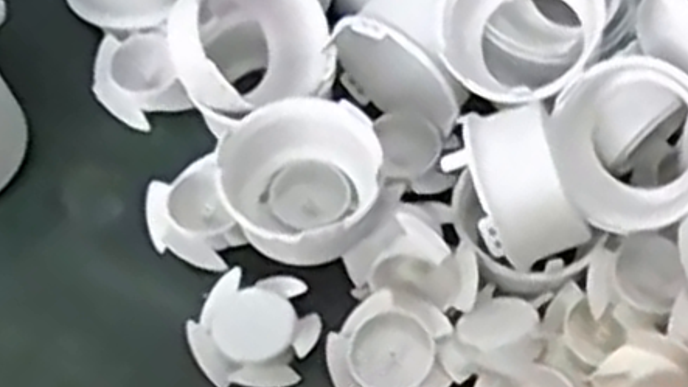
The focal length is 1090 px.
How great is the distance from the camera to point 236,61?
0.432m

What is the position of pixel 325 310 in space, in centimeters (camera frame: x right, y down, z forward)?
(-0.6, 3.9, 36.9)

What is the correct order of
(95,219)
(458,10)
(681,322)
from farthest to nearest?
(95,219) → (458,10) → (681,322)

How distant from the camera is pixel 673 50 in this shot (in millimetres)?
349

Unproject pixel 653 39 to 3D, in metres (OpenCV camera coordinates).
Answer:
(0.102, -0.051, 0.353)

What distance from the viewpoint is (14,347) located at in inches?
15.15

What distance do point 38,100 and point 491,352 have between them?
202 mm

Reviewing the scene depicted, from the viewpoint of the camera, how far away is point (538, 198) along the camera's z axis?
13.00 inches

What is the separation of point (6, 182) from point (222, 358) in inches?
4.36

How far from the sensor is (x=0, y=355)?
15.07 inches

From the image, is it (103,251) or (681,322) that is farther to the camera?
(103,251)

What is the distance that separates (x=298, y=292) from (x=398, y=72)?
0.095m

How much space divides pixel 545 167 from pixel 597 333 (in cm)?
6.9

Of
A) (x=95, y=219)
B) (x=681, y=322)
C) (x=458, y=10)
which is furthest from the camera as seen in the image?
(x=95, y=219)

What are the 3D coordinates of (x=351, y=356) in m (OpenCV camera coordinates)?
(0.003, 0.053, 0.356)

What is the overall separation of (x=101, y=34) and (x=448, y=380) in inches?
7.49

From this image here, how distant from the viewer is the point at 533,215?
0.333 meters

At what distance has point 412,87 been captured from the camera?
410 millimetres

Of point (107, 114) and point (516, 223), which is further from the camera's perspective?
point (107, 114)

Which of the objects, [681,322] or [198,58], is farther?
[198,58]

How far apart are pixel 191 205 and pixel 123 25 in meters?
0.082

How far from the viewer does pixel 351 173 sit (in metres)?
0.386

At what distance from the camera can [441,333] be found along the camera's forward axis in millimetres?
350
